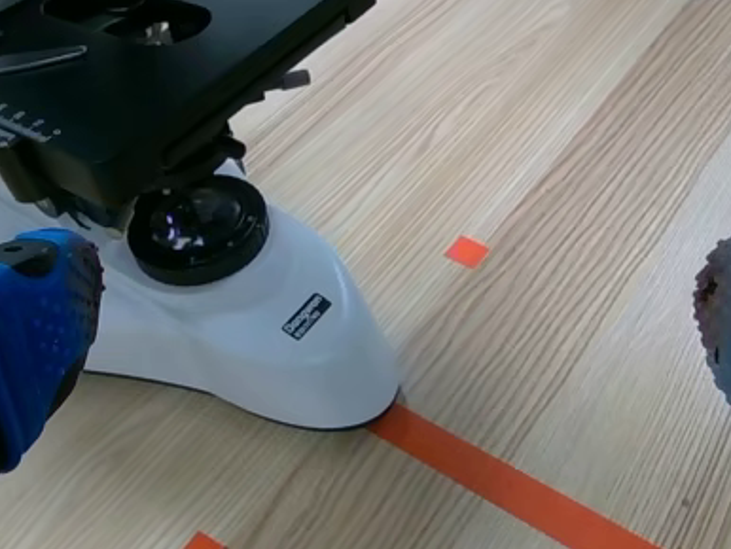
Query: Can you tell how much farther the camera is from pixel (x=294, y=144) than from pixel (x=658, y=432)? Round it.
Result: 18 cm
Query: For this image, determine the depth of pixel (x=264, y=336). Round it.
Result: 32 cm
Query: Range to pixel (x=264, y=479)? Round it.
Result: 34 cm
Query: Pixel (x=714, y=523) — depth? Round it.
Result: 31 cm
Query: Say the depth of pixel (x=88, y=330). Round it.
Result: 11 cm
